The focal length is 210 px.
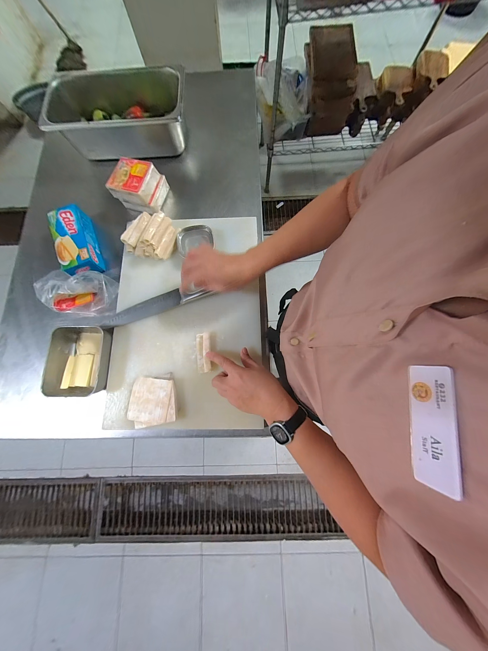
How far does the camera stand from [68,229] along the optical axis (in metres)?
0.459

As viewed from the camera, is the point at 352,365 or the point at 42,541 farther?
the point at 42,541

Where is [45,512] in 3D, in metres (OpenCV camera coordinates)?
(-1.206, 1.140, 1.268)

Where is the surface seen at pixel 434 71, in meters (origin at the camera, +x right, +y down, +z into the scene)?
(1.009, -1.344, 1.103)

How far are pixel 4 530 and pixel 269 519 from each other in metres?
1.497

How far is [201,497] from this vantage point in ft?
4.318

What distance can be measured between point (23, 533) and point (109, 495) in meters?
0.407

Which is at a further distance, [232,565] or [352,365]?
[232,565]

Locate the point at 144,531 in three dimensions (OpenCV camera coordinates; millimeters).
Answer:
(-555, 1148, 1160)

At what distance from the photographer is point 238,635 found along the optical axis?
1.048 m

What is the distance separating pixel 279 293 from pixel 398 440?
2.055 feet

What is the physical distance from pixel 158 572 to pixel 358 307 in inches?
66.64

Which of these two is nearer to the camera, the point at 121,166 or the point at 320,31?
the point at 121,166

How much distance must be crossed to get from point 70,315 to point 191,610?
62.84 inches

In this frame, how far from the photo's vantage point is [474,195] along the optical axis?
0.424ft

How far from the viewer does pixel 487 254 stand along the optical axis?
0.126 m

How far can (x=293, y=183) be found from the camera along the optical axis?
156.2 cm

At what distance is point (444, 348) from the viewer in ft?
0.470

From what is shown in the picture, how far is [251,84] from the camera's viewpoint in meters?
0.635

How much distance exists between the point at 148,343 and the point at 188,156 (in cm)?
51.7

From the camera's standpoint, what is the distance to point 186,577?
109.1 centimetres

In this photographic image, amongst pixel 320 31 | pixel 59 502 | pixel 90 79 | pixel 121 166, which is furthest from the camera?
pixel 59 502

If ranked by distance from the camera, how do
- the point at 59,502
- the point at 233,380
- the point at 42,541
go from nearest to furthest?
1. the point at 233,380
2. the point at 42,541
3. the point at 59,502
